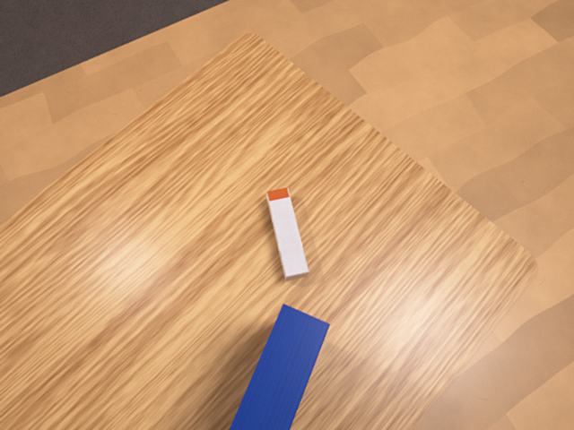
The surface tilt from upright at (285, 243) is 90 degrees.
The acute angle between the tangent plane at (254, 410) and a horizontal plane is 0 degrees.
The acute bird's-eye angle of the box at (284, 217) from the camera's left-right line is 77 degrees.
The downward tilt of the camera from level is 71 degrees.
